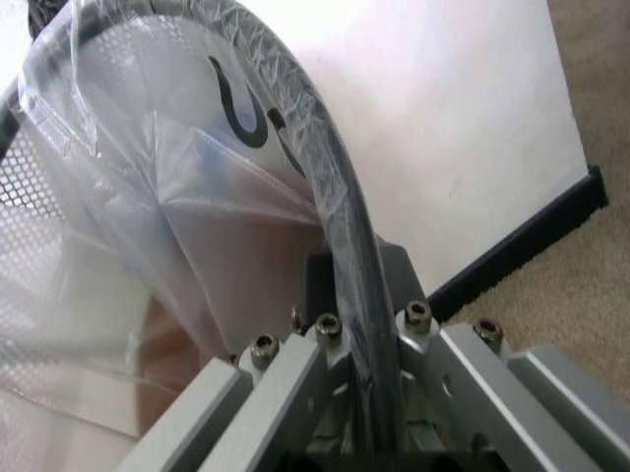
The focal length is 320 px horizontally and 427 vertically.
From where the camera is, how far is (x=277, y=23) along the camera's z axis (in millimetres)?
392

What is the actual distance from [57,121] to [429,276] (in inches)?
19.32

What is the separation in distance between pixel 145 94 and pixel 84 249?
3.09 inches

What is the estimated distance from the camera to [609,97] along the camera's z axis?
2.026 ft

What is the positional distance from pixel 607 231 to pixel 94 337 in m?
0.629

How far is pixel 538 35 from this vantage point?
412 mm

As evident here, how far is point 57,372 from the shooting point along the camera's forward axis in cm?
17.6

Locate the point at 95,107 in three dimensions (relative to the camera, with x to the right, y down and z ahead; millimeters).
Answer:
(-102, -46, 148)

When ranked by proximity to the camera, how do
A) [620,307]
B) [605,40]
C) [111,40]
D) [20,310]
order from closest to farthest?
[111,40] < [20,310] < [620,307] < [605,40]

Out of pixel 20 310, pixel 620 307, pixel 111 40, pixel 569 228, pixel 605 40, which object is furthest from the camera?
pixel 605 40

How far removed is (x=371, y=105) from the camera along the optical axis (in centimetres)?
42.9

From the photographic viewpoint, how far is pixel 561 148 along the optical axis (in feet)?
1.520

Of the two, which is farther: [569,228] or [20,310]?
[569,228]

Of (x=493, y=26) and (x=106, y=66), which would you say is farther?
(x=493, y=26)

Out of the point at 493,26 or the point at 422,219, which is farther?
the point at 422,219

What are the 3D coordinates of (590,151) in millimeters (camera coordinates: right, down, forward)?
(498, -116, 566)

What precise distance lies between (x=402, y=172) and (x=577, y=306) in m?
0.272

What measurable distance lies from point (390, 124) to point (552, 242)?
307 mm

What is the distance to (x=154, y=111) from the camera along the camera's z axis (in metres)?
0.151

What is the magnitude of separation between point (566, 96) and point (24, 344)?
0.609m

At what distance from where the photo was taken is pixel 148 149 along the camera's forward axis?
0.525 ft

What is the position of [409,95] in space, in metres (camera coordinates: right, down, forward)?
(0.129, -0.144, 0.428)

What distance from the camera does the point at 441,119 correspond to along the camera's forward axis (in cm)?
43.9
